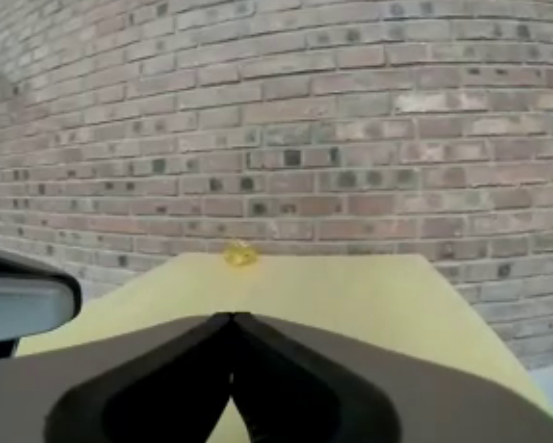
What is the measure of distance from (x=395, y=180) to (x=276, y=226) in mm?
311

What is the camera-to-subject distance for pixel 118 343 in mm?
81

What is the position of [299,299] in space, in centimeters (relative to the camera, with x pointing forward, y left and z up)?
(50.2, -4.0, -13.3)

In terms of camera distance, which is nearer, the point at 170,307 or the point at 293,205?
the point at 170,307

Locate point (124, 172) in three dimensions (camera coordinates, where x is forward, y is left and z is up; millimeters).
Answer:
(787, 456, 138)

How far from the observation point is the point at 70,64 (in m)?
0.745

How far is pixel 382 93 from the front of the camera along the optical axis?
62.9 centimetres

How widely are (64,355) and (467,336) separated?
0.420 m

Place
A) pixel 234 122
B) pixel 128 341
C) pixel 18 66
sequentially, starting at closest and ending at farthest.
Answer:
pixel 128 341
pixel 234 122
pixel 18 66

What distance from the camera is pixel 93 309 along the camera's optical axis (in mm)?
441

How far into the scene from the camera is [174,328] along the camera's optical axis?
0.100 m

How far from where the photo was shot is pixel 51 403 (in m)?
0.044

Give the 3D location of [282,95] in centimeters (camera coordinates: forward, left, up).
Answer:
(66.8, -1.9, 30.7)

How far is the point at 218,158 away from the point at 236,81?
0.679ft

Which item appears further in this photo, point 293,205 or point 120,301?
point 293,205

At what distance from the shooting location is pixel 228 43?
2.155 ft

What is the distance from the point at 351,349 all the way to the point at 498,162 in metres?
0.752

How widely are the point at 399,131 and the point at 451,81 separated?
0.588 feet

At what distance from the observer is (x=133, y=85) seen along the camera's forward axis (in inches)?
28.49

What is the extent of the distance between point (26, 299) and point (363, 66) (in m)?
0.732

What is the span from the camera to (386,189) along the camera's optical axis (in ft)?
2.221

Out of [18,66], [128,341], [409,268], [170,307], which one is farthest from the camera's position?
[18,66]

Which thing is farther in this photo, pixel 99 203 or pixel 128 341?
pixel 99 203
